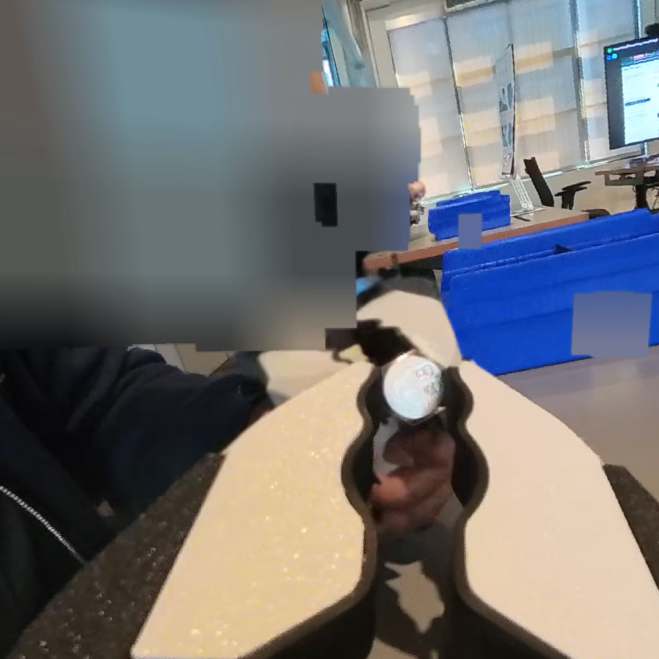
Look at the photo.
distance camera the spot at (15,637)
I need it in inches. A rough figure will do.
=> 11 inches
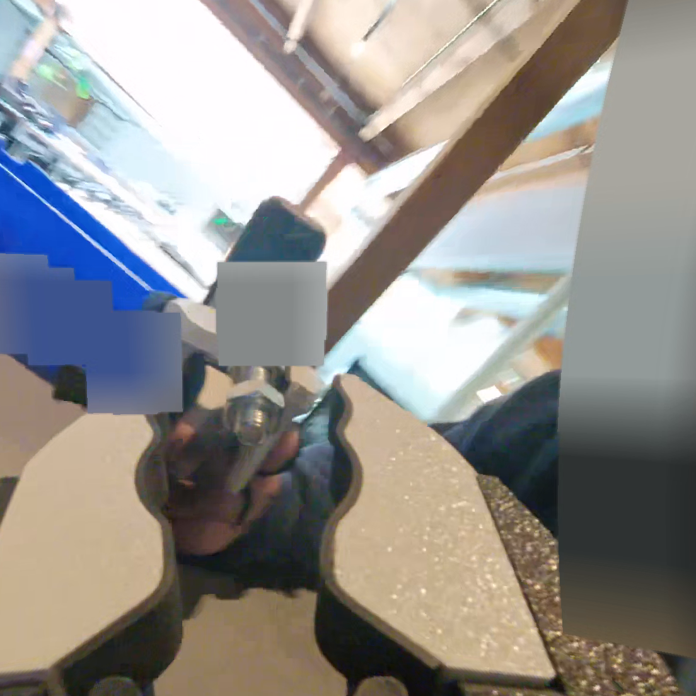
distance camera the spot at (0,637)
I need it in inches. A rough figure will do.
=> 2 inches
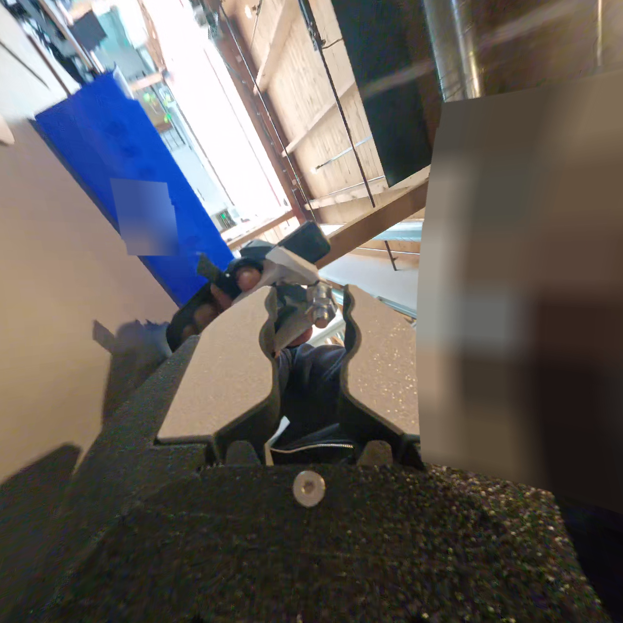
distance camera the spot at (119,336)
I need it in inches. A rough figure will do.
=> 7 inches
